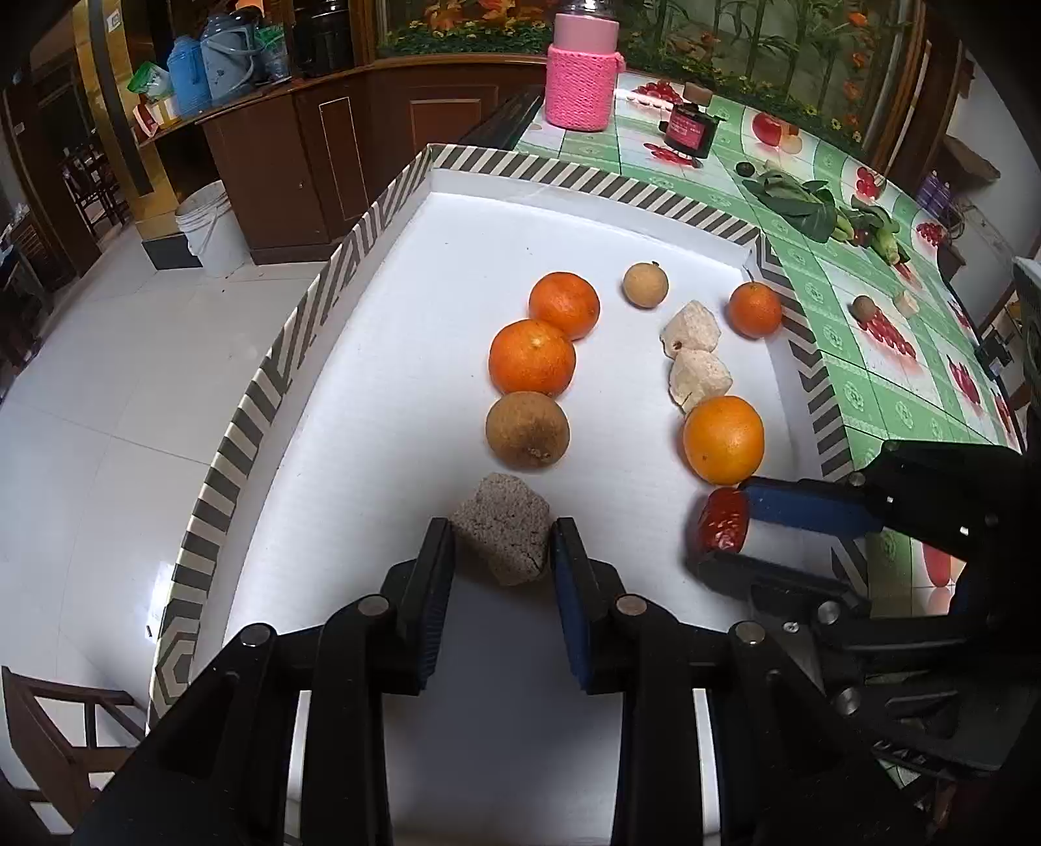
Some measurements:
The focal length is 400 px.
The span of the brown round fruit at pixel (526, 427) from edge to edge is 1 inch.
